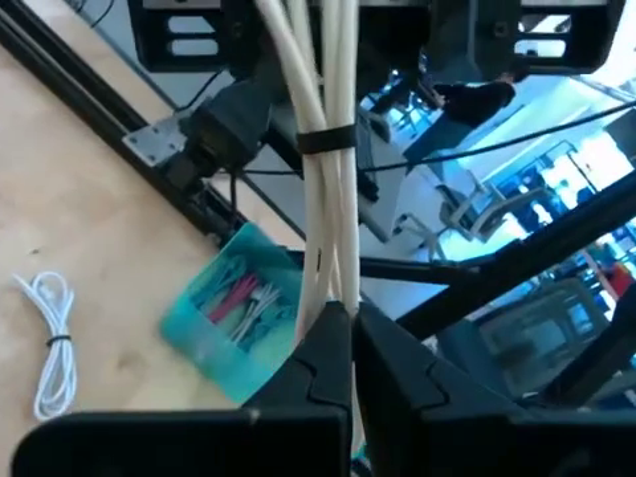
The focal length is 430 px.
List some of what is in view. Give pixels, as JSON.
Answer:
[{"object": "black tie", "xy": [325, 137]}]

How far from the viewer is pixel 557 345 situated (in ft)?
8.21

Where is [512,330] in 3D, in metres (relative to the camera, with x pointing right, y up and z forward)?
(1.146, -0.545, 2.544)

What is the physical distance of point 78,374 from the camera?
353 mm

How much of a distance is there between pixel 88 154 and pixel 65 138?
0.096 feet

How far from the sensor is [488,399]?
0.06 meters

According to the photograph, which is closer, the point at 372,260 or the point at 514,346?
the point at 372,260

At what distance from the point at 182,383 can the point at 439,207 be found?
3.59 meters

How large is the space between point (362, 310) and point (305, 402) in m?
0.04

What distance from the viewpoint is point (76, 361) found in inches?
14.08

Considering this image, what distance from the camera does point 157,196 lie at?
0.55m

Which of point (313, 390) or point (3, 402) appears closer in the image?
point (313, 390)

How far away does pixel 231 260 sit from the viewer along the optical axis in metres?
0.55

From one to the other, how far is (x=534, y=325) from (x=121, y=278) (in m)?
2.63

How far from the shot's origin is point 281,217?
2.457ft

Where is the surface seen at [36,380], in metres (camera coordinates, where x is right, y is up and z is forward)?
(-0.220, -0.112, 0.327)

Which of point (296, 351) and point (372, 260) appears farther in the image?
point (372, 260)

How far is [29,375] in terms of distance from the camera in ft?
1.07
